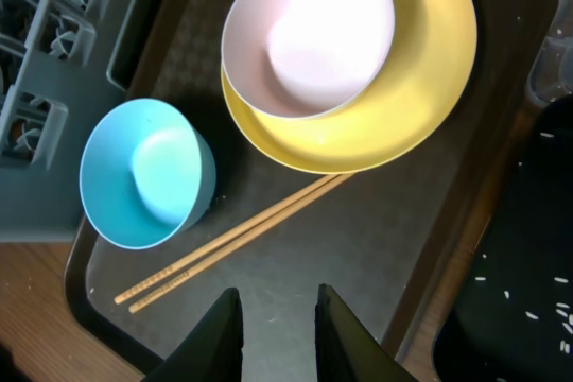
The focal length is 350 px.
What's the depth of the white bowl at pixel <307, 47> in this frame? 28 centimeters.
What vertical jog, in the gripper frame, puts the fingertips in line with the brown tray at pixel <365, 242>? Down by 7 centimeters.
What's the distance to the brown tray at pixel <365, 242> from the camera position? 25 centimeters.
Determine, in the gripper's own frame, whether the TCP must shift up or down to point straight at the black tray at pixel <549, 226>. Down.
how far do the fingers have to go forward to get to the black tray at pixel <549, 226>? 12 centimeters.
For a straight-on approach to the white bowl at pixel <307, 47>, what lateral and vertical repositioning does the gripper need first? Right by 3 centimeters / up by 6 centimeters.
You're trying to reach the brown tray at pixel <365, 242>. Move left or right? Right.
